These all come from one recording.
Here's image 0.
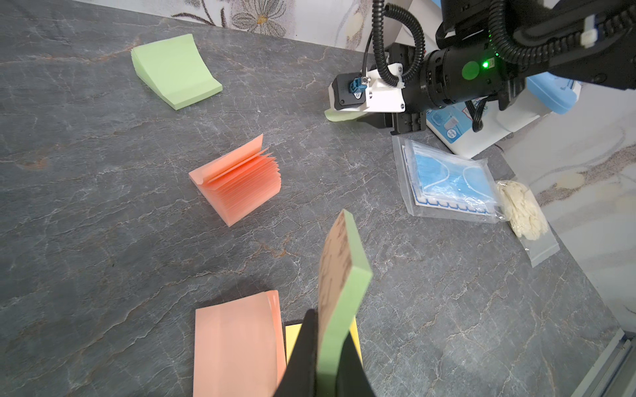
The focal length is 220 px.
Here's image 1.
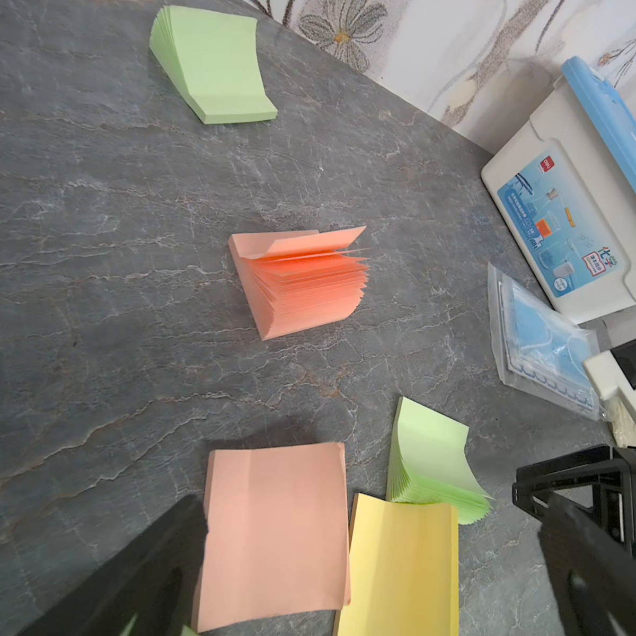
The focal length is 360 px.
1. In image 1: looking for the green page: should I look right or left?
left
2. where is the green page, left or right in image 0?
left
